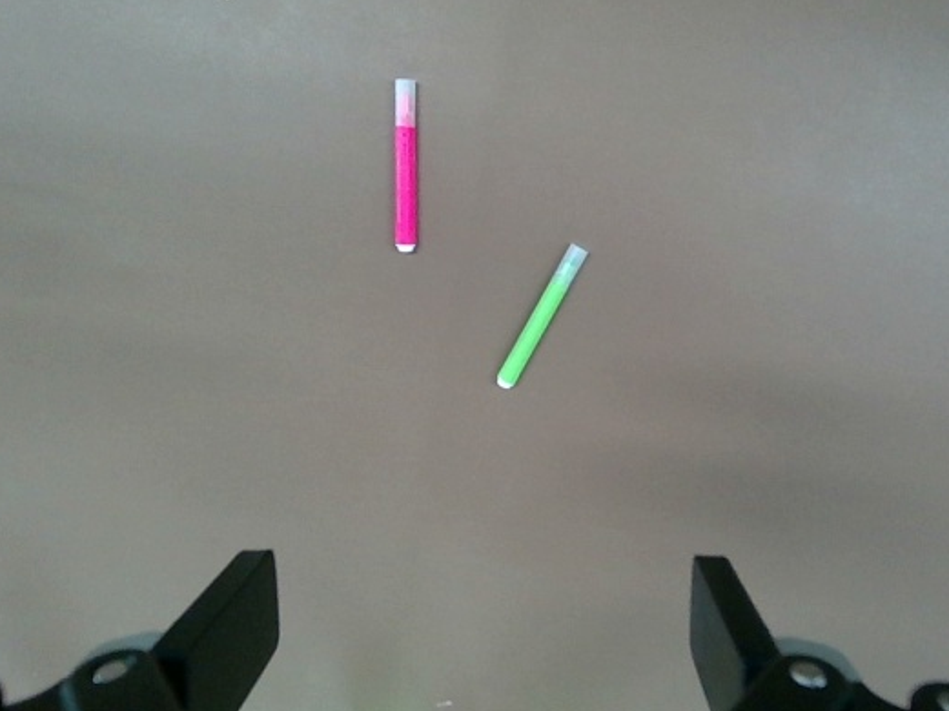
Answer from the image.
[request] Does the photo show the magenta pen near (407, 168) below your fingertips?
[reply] No.
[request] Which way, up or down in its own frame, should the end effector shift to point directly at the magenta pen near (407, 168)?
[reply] Up.
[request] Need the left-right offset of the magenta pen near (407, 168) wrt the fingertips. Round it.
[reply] 9 centimetres left.
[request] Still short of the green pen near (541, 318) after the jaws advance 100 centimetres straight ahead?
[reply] No.
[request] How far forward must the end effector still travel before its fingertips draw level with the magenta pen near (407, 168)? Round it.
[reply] 41 centimetres.
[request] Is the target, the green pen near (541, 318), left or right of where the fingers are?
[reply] Right.
